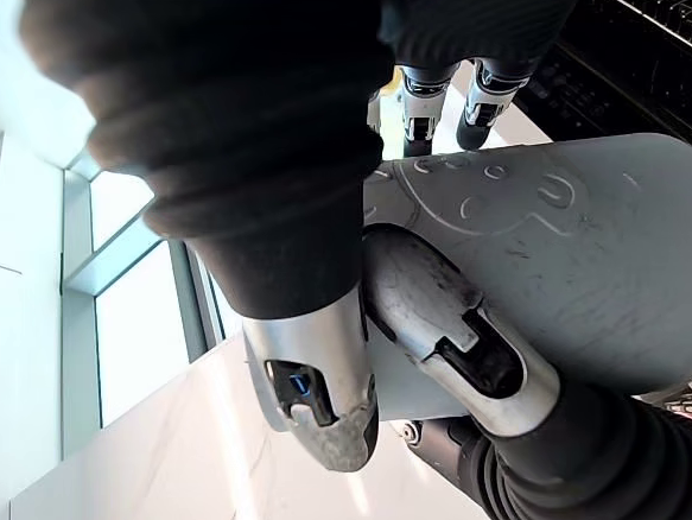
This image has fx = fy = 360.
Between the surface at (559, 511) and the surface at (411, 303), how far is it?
2.8 inches
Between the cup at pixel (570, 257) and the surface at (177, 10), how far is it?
3.8 inches
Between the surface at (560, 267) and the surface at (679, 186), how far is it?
1.6 inches
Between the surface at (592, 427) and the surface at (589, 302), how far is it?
1.2 inches
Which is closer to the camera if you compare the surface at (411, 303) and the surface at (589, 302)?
The surface at (411, 303)
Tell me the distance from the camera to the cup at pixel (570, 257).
3.7 inches
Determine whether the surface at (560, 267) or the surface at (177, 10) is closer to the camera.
The surface at (177, 10)
